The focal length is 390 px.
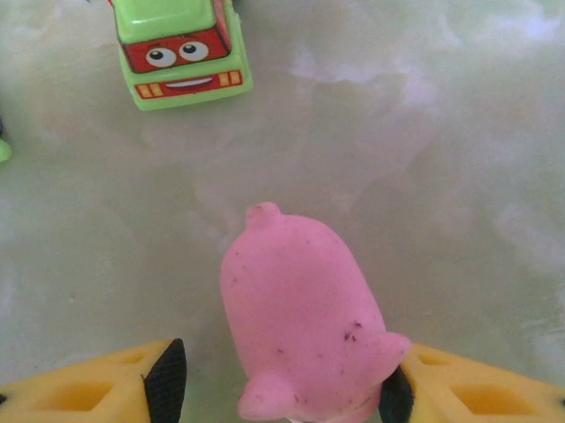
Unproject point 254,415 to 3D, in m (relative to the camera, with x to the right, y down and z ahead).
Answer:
(-0.005, 0.039, 0.073)

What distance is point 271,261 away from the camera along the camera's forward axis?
78 mm

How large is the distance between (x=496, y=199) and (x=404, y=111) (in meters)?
0.032

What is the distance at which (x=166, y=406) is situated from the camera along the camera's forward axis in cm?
8.2

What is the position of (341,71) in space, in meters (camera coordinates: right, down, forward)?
(0.016, -0.037, 0.103)

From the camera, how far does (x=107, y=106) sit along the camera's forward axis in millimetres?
103

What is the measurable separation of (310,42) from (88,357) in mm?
100

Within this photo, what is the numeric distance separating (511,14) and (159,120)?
0.098 metres

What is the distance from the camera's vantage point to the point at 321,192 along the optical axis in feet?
0.326

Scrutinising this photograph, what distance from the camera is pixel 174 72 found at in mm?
87

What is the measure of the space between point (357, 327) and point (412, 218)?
0.037m

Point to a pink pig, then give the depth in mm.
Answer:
[300,313], 75 mm

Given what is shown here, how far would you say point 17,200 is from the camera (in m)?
0.101

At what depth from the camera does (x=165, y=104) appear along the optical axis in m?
0.097

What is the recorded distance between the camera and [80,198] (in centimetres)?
10.1

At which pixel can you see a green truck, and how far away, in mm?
(179, 38), 79 mm
